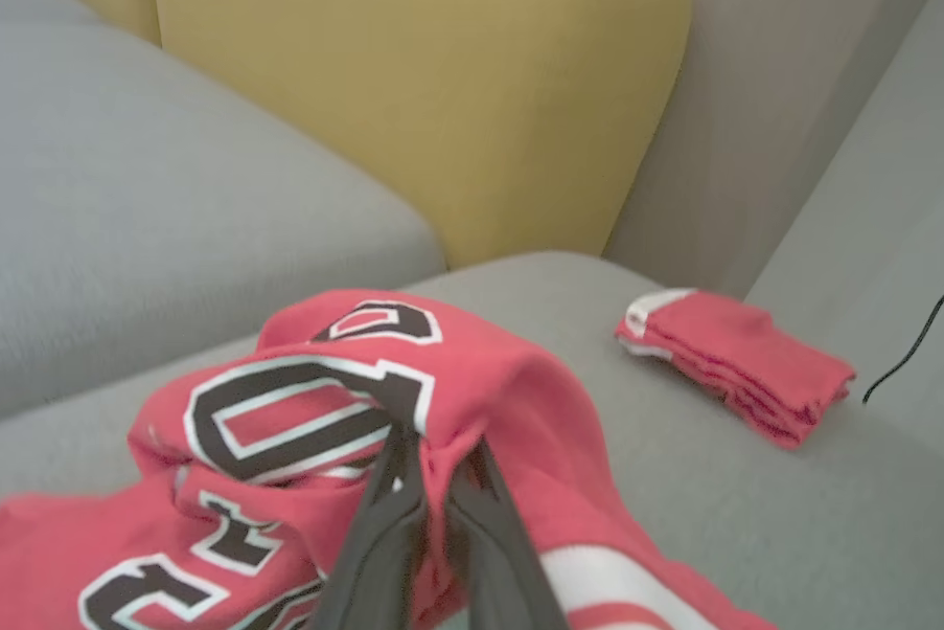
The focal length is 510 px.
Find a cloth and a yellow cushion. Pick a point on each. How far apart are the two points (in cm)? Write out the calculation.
Cloth: at (775, 379), depth ≈ 36.4 cm
Yellow cushion: at (482, 88), depth ≈ 58.7 cm
Gap across the image ≈ 39.0 cm
Depth gap = 58.7 − 36.4 = 22.3 cm
Total distance = √(gap across the image² + depth gap²) = √(39.0² + 22.3²) = 44.9 cm
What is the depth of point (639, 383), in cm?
38.5
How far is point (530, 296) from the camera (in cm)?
47.1
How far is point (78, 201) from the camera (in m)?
0.47
